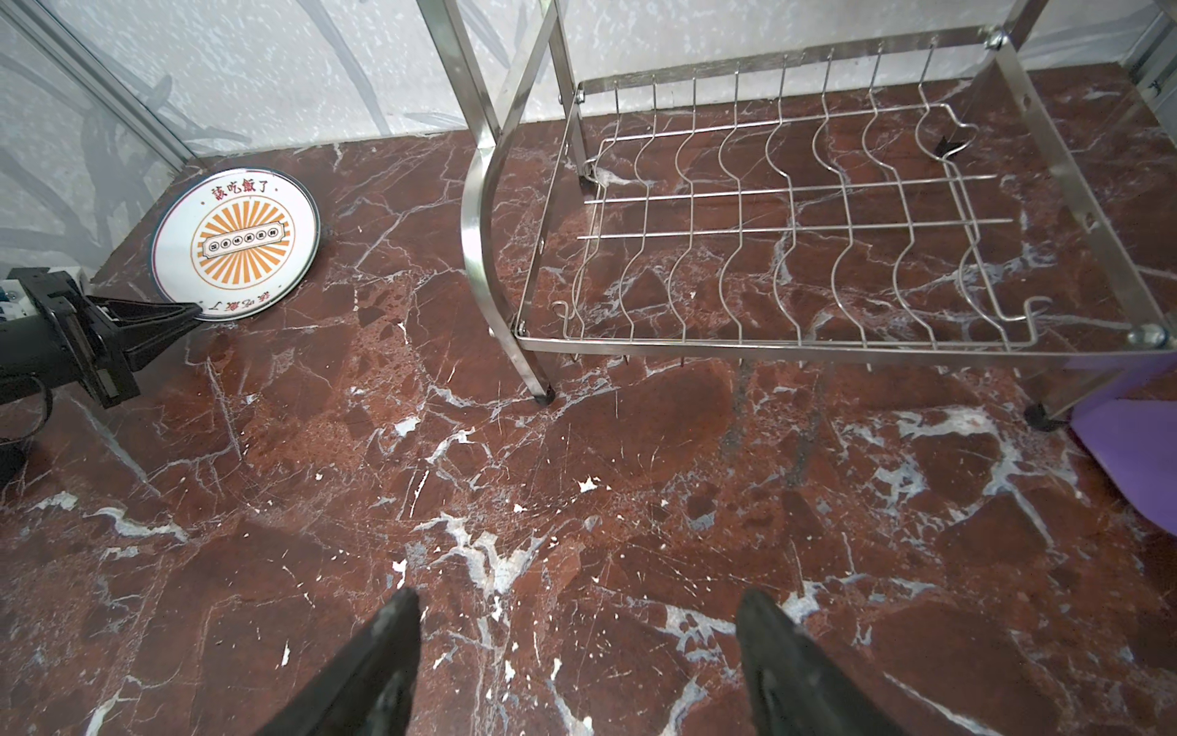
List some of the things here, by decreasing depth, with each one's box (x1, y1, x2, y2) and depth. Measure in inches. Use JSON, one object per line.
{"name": "white round plate", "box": [151, 168, 319, 321], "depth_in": 18.7}
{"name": "metal dish rack", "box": [419, 0, 1177, 429], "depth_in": 13.9}

